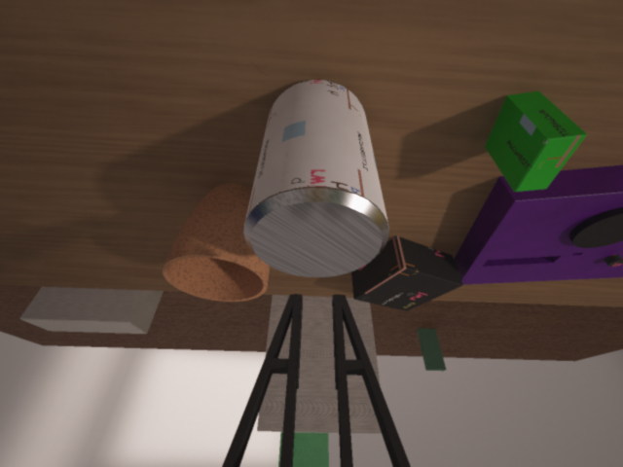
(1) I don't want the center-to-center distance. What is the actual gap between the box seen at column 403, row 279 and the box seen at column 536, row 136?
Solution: 12.6 cm
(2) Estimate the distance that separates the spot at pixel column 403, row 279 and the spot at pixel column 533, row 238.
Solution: 13.0 cm
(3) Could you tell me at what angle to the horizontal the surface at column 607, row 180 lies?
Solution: 90 deg
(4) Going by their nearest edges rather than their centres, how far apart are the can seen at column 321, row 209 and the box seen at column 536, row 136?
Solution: 9.4 cm
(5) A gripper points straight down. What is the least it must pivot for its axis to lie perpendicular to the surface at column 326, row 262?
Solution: 0 deg
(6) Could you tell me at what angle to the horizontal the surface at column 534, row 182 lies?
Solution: 0 deg
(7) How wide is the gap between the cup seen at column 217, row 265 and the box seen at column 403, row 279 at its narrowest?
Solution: 14.1 cm
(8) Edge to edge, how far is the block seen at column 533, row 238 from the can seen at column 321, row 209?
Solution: 13.3 cm
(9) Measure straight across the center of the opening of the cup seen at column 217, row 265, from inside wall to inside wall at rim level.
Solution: 7.5 cm
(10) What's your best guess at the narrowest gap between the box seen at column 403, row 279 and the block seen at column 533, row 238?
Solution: 0.5 cm
